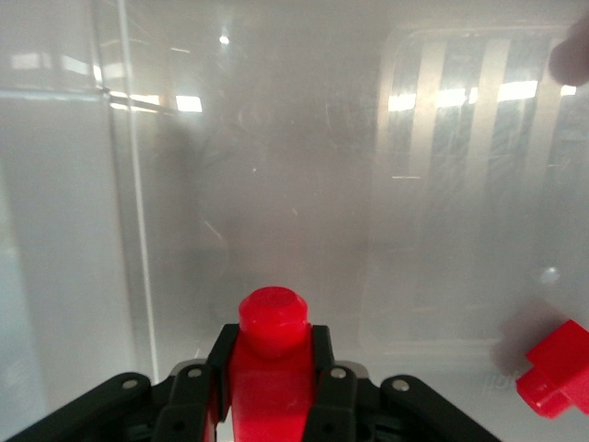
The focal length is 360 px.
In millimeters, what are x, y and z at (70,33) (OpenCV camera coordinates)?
(-110, -93, 172)

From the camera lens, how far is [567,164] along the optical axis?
195mm

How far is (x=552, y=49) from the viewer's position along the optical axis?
178 mm

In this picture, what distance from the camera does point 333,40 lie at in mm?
175

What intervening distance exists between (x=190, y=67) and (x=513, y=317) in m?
0.238

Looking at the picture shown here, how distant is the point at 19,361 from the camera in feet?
0.740

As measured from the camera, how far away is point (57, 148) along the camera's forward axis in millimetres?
188

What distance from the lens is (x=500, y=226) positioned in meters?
0.205

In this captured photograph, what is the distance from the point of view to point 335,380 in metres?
0.113

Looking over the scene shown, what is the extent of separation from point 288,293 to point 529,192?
6.03 inches

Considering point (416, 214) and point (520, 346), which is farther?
point (520, 346)

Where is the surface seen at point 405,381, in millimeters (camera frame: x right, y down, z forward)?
(33, 48, 109)

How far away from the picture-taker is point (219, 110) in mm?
184

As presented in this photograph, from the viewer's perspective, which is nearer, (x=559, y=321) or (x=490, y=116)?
(x=490, y=116)

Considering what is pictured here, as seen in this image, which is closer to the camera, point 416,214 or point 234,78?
point 234,78

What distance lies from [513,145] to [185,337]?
0.724 ft

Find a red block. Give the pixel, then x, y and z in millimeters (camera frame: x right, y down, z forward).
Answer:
(271, 364), at (-9, 50, 127)

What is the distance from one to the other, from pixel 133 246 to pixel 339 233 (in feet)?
0.387
